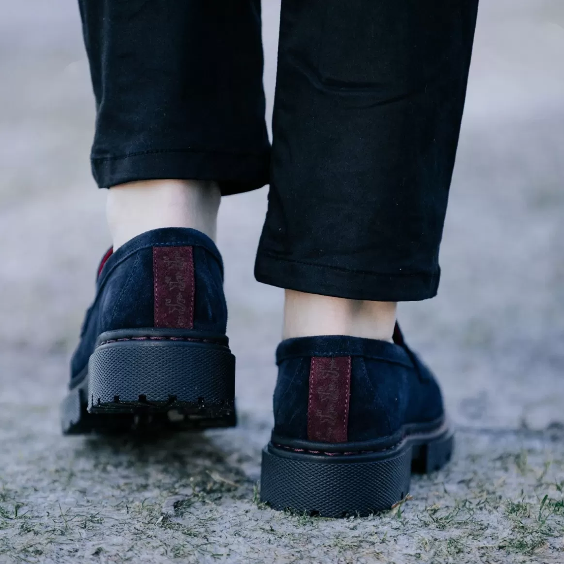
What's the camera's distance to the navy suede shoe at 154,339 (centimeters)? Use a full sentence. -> The z-distance from the camera to the navy suede shoe at 154,339 is 59.7 cm.
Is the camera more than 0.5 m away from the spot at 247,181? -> Yes.
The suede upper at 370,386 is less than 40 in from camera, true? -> Yes.
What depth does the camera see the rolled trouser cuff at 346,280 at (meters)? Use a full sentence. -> The distance between the lens and the rolled trouser cuff at 346,280 is 0.586 m.
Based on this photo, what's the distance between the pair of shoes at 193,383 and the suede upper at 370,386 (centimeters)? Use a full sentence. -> In the real scene, the pair of shoes at 193,383 and the suede upper at 370,386 are separated by 9.6 cm, point to point.
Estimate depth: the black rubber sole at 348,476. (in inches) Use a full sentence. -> The black rubber sole at 348,476 lies at roughly 23.3 in from the camera.
